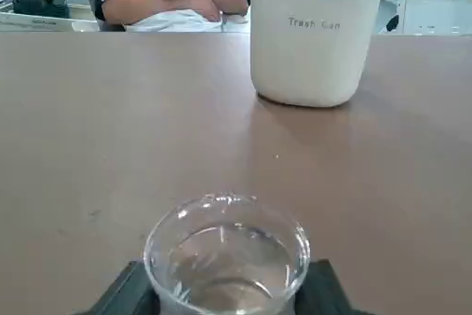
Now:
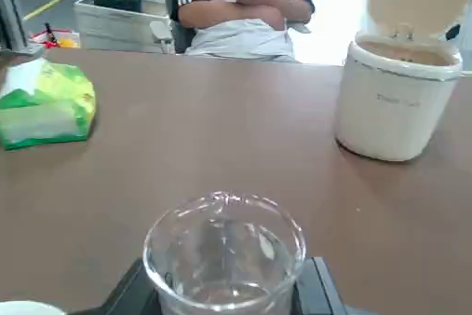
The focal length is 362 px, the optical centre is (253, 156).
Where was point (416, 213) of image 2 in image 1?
[350, 155]
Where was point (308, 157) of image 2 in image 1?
[220, 111]
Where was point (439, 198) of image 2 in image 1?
[377, 137]
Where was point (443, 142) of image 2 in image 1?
[380, 87]
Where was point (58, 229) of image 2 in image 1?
out of view
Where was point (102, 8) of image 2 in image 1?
[24, 16]
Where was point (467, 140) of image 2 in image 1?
[407, 84]
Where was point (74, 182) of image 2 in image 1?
out of view
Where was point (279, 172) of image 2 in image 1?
[181, 128]
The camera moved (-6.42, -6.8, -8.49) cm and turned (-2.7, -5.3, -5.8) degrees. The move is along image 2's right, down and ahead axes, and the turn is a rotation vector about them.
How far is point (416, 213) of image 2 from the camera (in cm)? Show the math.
Same point in image 1: (350, 155)
Lens distortion: small
Without the rotation = (350, 155) rotated by (2.7, 5.3, 5.8) degrees = (387, 150)
Shift in y = 150 − 213 = -63 px
Pixels from centre = 150 − 156 = -6 px
Depth = (focal length × move down − pixels from centre × move ahead) ÷ shift = (362 × (-6.8) − (-6) × (-8.49)) ÷ (-63) = (-2461.6 − 50.94) ÷ (-63) = -2512.54 ÷ (-63) = 39.9 cm
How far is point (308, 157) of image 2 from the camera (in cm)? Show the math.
Same point in image 1: (220, 111)
Lens distortion: small
Without the rotation = (220, 111) rotated by (2.7, 5.3, 5.8) degrees = (259, 92)
Shift in y = 92 − 157 = -65 px
Pixels from centre = 92 − 156 = -64 px
Depth = (focal length × move down − pixels from centre × move ahead) ÷ shift = (362 × (-6.8) − (-64) × (-8.49)) ÷ (-65) = (-2461.6 − 543.36) ÷ (-65) = -3004.96 ÷ (-65) = 46.2 cm
